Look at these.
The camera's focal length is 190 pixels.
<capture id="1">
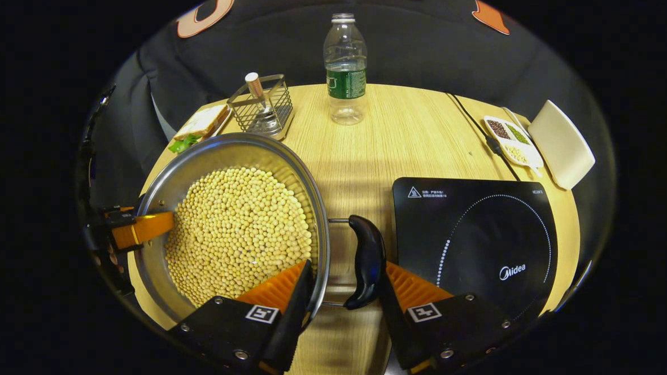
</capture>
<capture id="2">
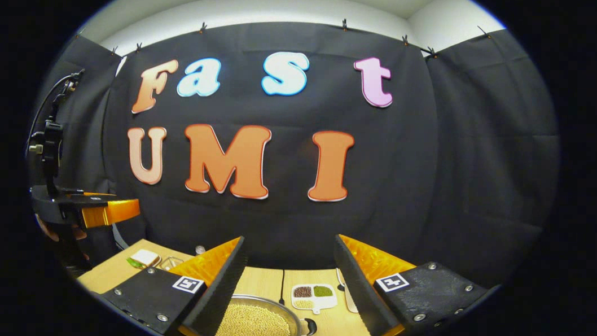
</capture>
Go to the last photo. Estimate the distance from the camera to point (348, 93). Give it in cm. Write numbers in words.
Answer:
fifty-eight centimetres
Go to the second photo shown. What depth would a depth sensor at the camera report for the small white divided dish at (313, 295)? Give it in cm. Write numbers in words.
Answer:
forty-five centimetres
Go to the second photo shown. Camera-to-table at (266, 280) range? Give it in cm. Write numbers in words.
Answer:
fifty-three centimetres
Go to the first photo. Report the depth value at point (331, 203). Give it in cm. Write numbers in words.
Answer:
twenty-one centimetres
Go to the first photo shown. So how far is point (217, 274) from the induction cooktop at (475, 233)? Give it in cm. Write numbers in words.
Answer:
twenty-eight centimetres
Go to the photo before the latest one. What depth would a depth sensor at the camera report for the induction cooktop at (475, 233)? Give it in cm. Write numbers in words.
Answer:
thirteen centimetres
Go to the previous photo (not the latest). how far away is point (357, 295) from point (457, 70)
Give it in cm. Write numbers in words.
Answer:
sixty-one centimetres
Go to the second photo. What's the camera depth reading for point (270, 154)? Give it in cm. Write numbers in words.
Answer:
fifty-nine centimetres
